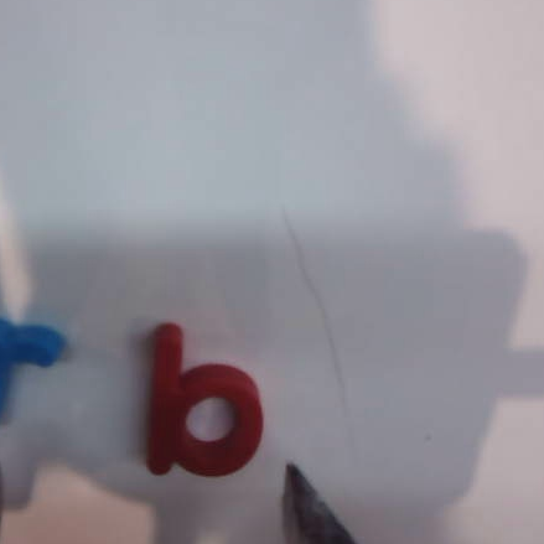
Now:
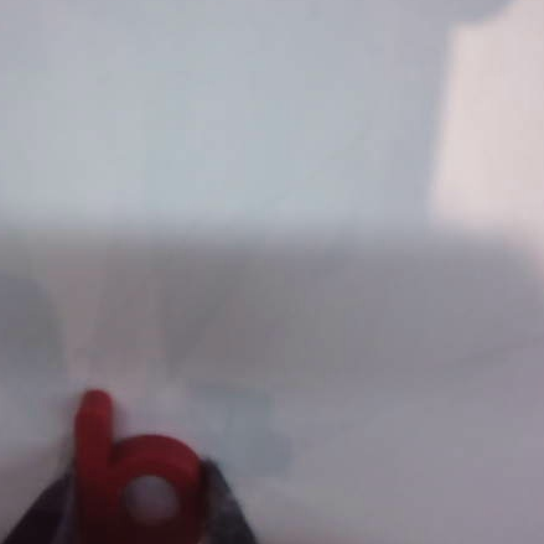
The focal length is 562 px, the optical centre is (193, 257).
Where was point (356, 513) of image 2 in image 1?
out of view
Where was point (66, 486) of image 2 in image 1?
on the gripper
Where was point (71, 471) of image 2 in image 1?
on the gripper
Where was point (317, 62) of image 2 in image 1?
out of view
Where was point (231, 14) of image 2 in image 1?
out of view
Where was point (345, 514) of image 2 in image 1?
out of view
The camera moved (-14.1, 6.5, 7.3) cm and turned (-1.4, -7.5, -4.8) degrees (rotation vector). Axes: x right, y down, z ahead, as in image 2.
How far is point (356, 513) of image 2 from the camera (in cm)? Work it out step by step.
In image 1: out of view, so can't triangulate
Depth by eye ≈ 9.8 cm
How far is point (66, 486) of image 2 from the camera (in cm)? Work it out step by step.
In image 1: it moves with the camera, so can't triangulate
Depth by eye ≈ 8.7 cm
